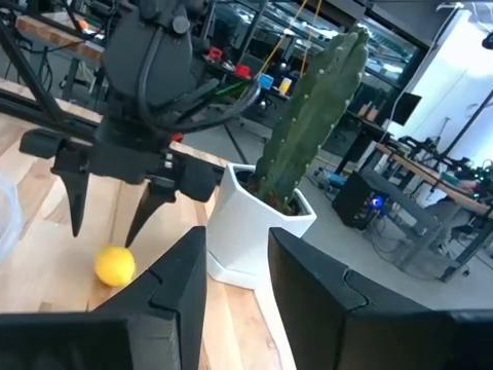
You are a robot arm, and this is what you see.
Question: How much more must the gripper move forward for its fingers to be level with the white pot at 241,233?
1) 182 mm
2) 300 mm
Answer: 2

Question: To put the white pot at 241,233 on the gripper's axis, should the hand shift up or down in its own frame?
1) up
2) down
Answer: 2

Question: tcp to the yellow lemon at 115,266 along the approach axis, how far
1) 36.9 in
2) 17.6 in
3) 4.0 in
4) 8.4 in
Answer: 4

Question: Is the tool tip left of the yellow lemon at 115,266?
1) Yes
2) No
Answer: 2

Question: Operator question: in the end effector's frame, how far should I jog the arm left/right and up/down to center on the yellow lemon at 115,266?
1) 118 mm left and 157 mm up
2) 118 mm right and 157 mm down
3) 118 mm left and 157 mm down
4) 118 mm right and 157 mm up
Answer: 3

